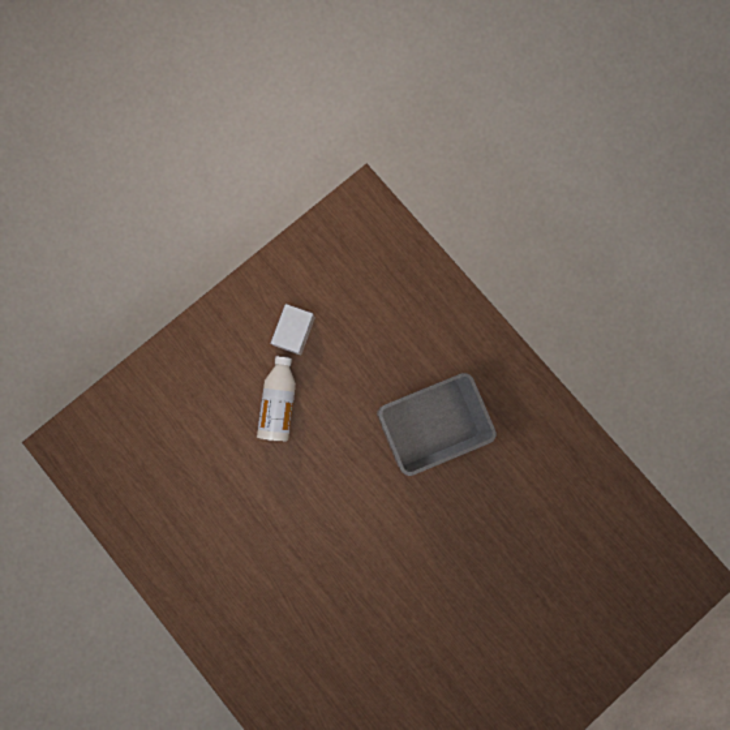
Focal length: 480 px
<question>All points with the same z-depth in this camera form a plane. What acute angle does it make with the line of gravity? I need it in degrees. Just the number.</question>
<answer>84</answer>
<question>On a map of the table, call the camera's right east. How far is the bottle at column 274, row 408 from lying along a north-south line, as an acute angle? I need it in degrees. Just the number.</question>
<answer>5</answer>
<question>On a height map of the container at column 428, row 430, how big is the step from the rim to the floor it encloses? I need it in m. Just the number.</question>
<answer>0.108</answer>
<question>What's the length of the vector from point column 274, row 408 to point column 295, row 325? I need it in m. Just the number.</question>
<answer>0.161</answer>
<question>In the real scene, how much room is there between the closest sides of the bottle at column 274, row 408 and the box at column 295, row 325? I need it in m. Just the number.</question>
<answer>0.015</answer>
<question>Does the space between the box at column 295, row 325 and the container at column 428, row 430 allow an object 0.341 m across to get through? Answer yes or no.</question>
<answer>No</answer>
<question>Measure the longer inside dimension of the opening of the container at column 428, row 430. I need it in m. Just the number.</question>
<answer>0.162</answer>
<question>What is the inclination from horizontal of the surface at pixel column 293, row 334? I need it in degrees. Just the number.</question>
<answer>0</answer>
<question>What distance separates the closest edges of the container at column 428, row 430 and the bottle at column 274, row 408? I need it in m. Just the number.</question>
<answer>0.159</answer>
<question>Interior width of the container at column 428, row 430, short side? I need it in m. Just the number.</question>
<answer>0.115</answer>
